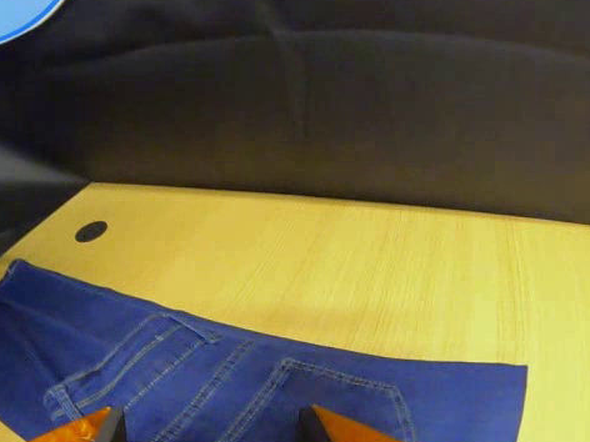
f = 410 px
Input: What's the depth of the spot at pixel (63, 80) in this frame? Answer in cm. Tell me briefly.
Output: Relative to the camera, the spot at pixel (63, 80) sits at a depth of 41.6cm.
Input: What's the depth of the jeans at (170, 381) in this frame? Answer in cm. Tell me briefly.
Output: Relative to the camera, the jeans at (170, 381) sits at a depth of 28.6cm.
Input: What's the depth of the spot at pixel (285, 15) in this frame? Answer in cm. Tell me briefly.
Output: Relative to the camera, the spot at pixel (285, 15) sits at a depth of 31.2cm.
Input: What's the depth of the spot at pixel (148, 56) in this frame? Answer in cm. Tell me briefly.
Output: Relative to the camera, the spot at pixel (148, 56) sits at a depth of 37.5cm.
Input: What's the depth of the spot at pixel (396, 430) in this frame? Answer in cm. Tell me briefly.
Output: Relative to the camera, the spot at pixel (396, 430) sits at a depth of 23.2cm.
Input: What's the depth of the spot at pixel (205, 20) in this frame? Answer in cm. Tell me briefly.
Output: Relative to the camera, the spot at pixel (205, 20) sits at a depth of 32.9cm.
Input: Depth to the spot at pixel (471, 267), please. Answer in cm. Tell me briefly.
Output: The z-distance from the camera to the spot at pixel (471, 267) is 37.1cm.
